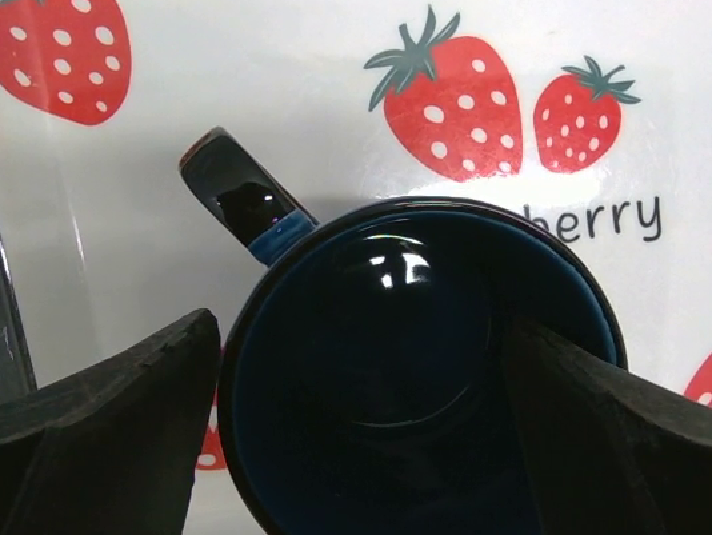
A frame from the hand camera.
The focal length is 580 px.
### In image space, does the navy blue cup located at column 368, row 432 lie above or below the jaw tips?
below

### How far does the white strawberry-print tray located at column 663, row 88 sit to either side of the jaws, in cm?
10.9 right

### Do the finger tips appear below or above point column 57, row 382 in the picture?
above

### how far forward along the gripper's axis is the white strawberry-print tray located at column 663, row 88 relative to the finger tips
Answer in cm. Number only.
9.7

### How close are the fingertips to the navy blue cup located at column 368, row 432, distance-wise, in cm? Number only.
2.8

